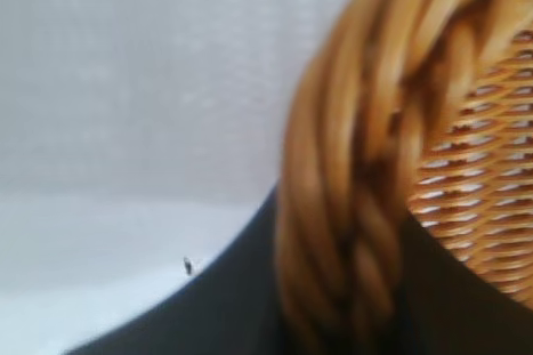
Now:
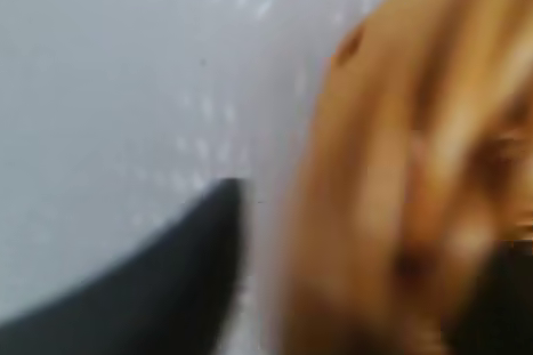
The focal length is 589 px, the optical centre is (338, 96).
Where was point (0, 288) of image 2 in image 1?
[14, 170]
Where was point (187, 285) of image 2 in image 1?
on the gripper
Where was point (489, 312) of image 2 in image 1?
on the gripper
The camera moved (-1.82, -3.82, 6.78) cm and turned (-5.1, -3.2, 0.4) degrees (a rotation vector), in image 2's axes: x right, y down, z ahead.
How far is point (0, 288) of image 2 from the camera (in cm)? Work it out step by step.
In image 1: (14, 170)
Lens distortion: small
Corrected for the turn = (14, 170) rotated by (5.1, 3.2, -0.4) degrees = (58, 118)
Disparity in y = 118 − 288 = -170 px
Pixels from centre = 118 − 96 = 22 px
Depth = (focal length × move down − pixels from centre × move ahead) ÷ disparity = (589 × (-3.82) − 22 × 6.78) ÷ (-170) = (-2249.98 − 149.16) ÷ (-170) = -2399.14 ÷ (-170) = 14.1 cm
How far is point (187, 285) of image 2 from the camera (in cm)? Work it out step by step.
In image 1: it moves with the camera, so can't triangulate
Depth by eye ≈ 9.9 cm
